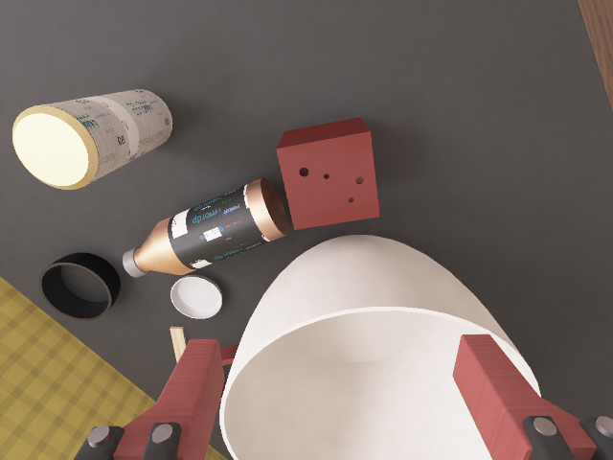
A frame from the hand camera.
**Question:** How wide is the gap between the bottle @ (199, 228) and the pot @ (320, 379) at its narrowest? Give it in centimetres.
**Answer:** 2.6 cm

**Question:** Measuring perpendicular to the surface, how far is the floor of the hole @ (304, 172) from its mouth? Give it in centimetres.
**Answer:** 1.0 cm

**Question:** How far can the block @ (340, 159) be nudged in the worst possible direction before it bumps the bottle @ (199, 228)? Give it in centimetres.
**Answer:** 1.8 cm

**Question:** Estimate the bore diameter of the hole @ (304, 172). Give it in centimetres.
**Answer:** 0.8 cm

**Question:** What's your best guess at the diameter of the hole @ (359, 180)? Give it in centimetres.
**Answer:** 0.6 cm

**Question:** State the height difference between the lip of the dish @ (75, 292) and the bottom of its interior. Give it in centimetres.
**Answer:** 2.7 cm

